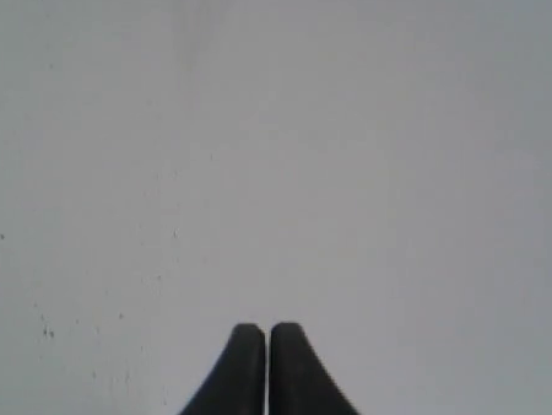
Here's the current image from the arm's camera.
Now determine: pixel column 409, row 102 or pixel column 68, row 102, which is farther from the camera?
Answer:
pixel column 68, row 102
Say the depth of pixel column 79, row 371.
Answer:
680 mm
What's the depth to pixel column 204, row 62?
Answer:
637 mm
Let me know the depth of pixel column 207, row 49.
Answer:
635 mm
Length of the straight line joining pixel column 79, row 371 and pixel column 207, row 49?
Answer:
381 mm
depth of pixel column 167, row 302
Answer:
645 mm
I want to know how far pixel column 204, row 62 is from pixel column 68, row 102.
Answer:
176 mm
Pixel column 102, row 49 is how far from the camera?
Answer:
680 mm
